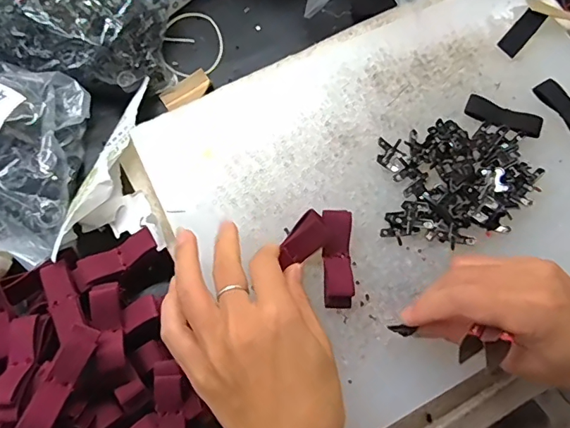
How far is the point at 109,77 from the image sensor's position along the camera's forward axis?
37.1 centimetres

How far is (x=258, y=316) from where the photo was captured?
0.246m

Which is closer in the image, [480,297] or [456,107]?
[480,297]

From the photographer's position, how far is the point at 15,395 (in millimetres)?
280

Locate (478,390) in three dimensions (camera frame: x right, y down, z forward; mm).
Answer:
(129, 117, 312)

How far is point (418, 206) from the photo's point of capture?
32.2 cm

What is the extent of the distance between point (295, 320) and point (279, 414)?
0.046m

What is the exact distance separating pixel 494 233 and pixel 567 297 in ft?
0.273

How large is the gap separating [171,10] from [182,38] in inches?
1.29

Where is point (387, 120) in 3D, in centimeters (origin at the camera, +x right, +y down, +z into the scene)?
(7.9, -7.2, 35.3)

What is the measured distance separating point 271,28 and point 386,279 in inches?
10.29

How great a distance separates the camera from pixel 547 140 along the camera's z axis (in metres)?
0.345

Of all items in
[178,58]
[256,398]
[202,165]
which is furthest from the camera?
[178,58]

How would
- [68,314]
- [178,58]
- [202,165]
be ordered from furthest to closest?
[178,58], [202,165], [68,314]

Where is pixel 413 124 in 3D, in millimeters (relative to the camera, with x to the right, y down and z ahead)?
(98, -69, 351)

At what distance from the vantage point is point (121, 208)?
0.355 m

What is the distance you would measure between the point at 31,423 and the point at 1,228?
143 millimetres

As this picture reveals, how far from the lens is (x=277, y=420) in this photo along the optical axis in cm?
23.7

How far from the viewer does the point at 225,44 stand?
429mm

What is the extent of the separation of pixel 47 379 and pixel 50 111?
0.196 meters

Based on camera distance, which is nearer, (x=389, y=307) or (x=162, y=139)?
(x=389, y=307)

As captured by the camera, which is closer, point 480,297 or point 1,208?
point 480,297

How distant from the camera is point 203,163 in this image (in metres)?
0.342
